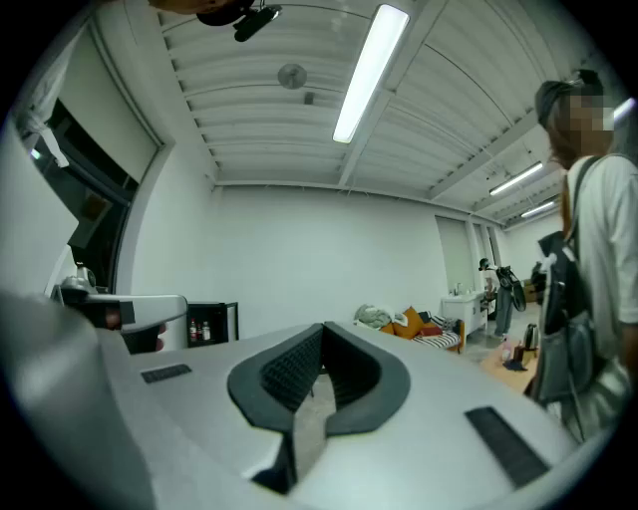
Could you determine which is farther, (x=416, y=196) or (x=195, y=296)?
(x=416, y=196)

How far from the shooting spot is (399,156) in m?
1.727

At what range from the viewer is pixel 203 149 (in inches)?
49.45

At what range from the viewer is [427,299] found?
2336 mm

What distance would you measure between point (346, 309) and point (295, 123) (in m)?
2.308

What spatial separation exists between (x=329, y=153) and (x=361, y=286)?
1.840 m

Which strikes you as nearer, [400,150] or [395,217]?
[400,150]

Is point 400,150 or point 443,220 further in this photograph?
point 443,220

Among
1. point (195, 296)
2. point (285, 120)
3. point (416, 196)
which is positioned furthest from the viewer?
point (416, 196)

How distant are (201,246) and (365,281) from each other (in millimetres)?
2294

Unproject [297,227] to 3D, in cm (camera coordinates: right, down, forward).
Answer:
(-38.5, -32.6, 203.9)

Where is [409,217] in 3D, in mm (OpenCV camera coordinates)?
(1584, -633, 2592)

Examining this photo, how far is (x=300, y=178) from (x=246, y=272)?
4.776 ft

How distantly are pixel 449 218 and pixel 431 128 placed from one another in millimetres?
2781

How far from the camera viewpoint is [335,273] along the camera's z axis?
6.663 feet

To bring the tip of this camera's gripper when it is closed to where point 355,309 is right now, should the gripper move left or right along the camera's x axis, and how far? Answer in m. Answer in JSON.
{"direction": "right", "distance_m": 0.425}

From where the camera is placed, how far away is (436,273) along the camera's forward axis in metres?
2.504

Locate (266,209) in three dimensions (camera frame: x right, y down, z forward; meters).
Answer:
(-0.824, -0.582, 1.986)

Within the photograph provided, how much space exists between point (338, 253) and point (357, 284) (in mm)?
516

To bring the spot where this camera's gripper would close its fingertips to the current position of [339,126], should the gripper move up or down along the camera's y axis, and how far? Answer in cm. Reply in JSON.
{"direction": "up", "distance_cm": 107.3}

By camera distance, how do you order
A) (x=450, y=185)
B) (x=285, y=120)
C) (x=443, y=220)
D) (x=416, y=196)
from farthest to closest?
(x=443, y=220), (x=416, y=196), (x=450, y=185), (x=285, y=120)

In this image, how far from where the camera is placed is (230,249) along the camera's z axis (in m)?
1.766

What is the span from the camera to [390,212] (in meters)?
2.495

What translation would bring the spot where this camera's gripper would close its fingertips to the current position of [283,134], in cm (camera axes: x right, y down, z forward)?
(-45.3, -133.2, 127.1)

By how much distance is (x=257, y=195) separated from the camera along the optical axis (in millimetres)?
1997

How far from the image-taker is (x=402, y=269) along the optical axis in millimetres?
2315

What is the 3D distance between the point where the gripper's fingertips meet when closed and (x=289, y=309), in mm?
1877
